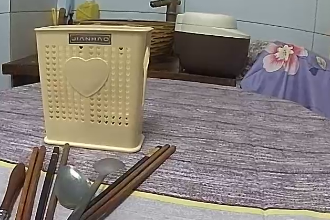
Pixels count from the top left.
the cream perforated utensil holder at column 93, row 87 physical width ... 0.134 metres
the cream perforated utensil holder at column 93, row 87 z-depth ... 0.390 metres
